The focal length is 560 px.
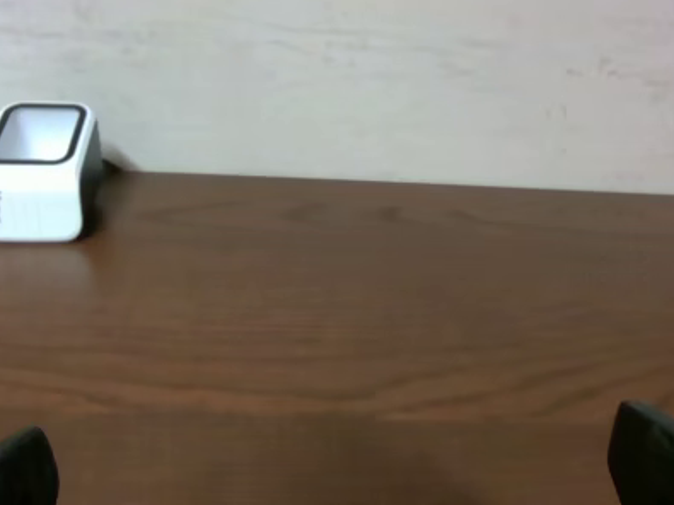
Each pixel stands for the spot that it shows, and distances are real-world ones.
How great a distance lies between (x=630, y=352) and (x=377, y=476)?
0.218 meters

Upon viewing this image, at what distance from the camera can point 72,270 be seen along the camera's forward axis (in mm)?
427

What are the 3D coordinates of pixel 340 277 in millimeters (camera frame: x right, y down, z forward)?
(2, 20, 448)

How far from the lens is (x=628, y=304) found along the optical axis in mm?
446

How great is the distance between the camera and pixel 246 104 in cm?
57.2

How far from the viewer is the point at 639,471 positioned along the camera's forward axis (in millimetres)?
88

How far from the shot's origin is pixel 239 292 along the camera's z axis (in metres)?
0.419

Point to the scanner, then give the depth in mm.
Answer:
[36, 169], 436 mm

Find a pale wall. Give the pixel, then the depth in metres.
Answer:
(372, 60), 0.558 metres

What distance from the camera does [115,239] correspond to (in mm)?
473

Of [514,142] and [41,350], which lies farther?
[514,142]

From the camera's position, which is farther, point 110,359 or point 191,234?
point 191,234

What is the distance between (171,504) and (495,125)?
0.490 meters

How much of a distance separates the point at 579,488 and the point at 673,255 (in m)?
0.322

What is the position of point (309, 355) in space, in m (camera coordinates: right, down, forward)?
(-0.018, 0.068, 0.363)

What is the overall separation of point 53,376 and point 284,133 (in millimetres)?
350

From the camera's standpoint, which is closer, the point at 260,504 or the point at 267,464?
the point at 260,504

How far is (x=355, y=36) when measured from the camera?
0.545m

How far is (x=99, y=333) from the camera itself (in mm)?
365
